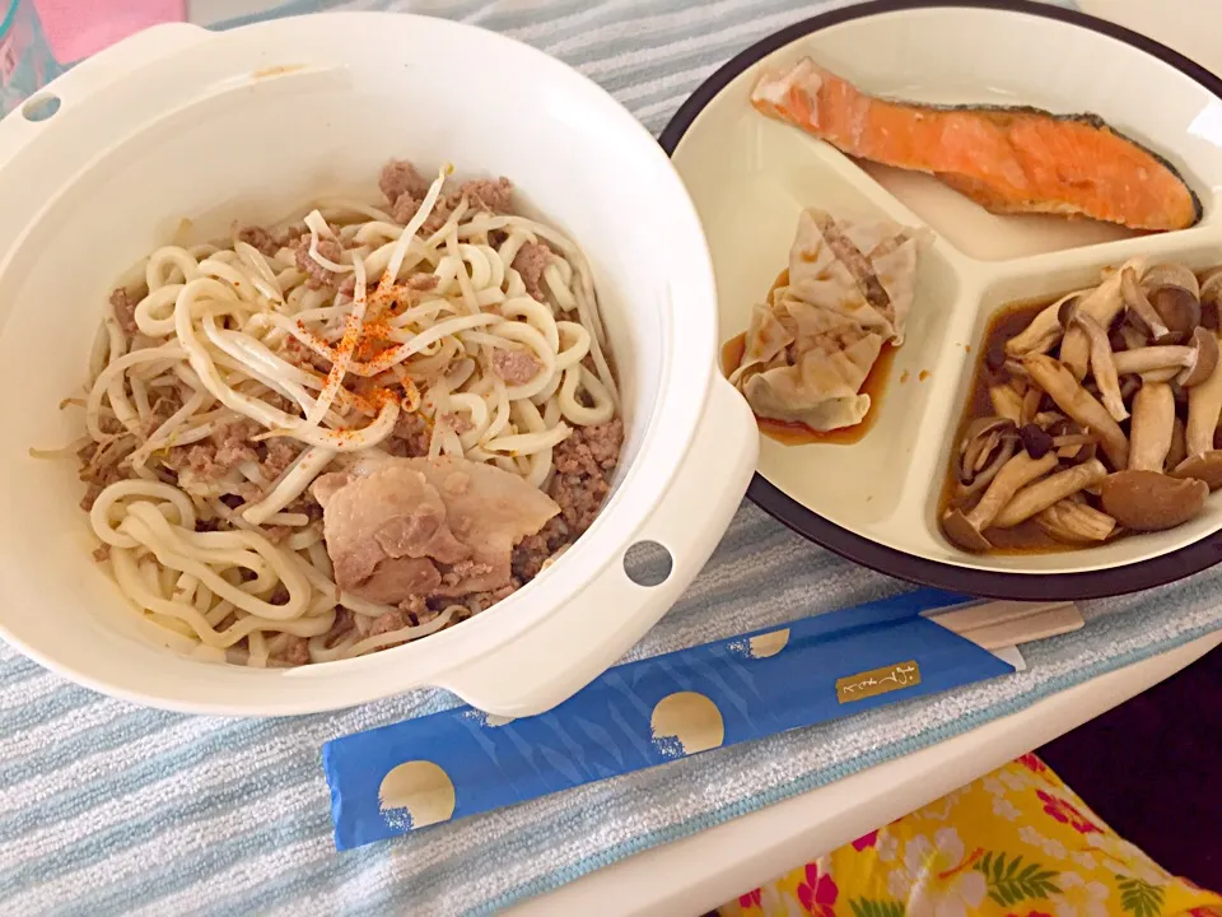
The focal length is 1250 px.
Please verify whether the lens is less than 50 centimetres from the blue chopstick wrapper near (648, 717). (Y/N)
Y

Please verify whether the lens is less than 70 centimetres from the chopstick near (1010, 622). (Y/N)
Y

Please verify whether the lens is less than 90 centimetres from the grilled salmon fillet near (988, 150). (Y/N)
Y

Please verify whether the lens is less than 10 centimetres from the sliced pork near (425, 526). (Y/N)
N

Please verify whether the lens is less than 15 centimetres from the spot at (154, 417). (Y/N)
N

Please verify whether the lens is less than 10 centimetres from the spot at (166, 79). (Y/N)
N

